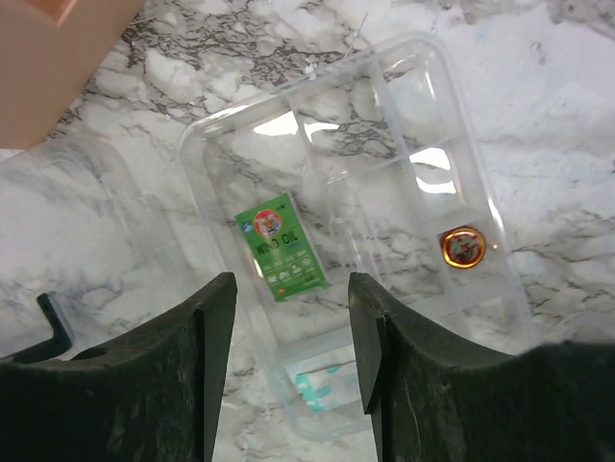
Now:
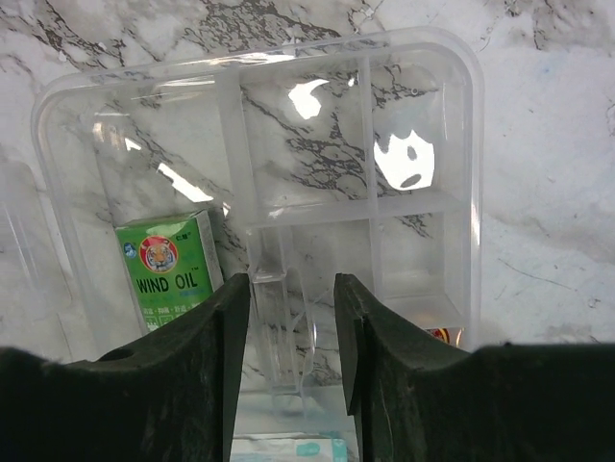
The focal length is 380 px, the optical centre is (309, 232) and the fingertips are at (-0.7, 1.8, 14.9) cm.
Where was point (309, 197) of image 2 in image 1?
[347, 163]
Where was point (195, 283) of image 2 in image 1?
[296, 237]
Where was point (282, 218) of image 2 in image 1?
[334, 182]
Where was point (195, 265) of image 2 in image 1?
[294, 224]
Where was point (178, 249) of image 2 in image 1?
[280, 216]
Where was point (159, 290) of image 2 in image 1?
[272, 249]
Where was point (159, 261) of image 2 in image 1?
[269, 227]
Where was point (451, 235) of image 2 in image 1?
[455, 160]
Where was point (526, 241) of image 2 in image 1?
[507, 152]
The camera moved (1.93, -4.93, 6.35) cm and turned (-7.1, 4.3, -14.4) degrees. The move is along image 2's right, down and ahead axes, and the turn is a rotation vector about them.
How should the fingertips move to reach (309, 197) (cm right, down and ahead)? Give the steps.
Match in image 1: (347, 163)
Lens distortion: small
Without the rotation = (347, 163) rotated by (7.1, -4.3, 14.4) degrees = (342, 123)
Parallax in y = 123 − 197 = -74 px
Pixels from centre = 123 − 232 = -109 px
Depth = (focal length × move down − pixels from centre × move ahead) ÷ parallax = (380 × (-4.93) − (-109) × 6.35) ÷ (-74) = (-1873.4 − (-692.15)) ÷ (-74) = -1181.25 ÷ (-74) = 16.0 cm
Right of the camera = (x − centre x) × depth ÷ focal length = (309 − 309) × 16.0 ÷ 380 = 0.0 cm
Down from the camera = (y − centre y) × depth ÷ focal length = (197 − 232) × 16.0 ÷ 380 = -1.5 cm
Offset = (right, down, depth) − fingertips = (0.0, -1.5, 16.0) − (-0.7, 1.8, 14.9) = (0.7, -3.3, 1.1) cm
Would closing now pinch that exact spot? no
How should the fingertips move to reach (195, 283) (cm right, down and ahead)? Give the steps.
Match in image 1: (296, 237)
Lens distortion: small
Without the rotation = (296, 237) rotated by (7.1, -4.3, 14.4) degrees = (272, 183)
Parallax in y = 183 − 283 = -100 px
Pixels from centre = 183 − 232 = -49 px
Depth = (focal length × move down − pixels from centre × move ahead) ÷ parallax = (380 × (-4.93) − (-49) × 6.35) ÷ (-100) = (-1873.4 − (-311.15)) ÷ (-100) = -1562.25 ÷ (-100) = 15.6 cm
Right of the camera = (x − centre x) × depth ÷ focal length = (195 − 309) × 15.6 ÷ 380 = -4.7 cm
Down from the camera = (y − centre y) × depth ÷ focal length = (283 − 232) × 15.6 ÷ 380 = 2.1 cm
Offset = (right, down, depth) − fingertips = (-4.7, 2.1, 15.6) − (-0.7, 1.8, 14.9) = (-4.0, 0.3, 0.7) cm
Would closing now pinch that exact spot? maybe
